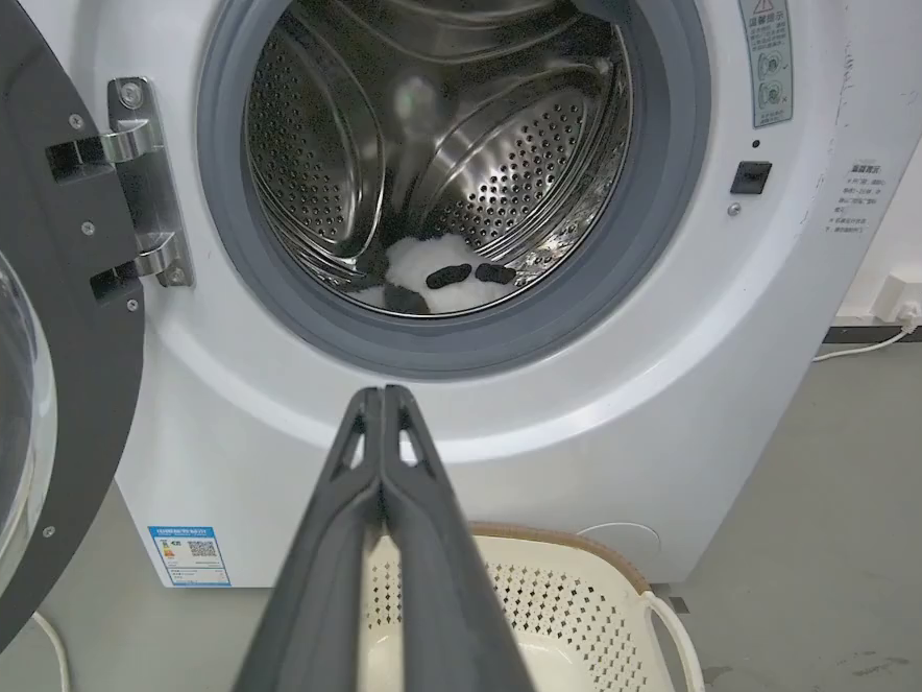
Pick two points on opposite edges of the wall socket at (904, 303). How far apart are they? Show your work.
Real size ≈ 11.0 cm
Opposite edges: (896, 321), (920, 272)
Apparent size = √((920 − 896)² + (321 − 272)²) = 55 px
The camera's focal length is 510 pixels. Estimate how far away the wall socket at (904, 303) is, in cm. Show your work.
Depth = focal length × real size / apparent size = 510 × 11.0 / 55 = 102.0 cm
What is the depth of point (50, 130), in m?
0.278
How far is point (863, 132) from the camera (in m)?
0.328
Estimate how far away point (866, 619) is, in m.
0.607
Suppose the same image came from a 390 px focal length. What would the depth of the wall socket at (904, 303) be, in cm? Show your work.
Depth = focal length × real size / apparent size = 390 × 11.0 / 55 = 78.0 cm
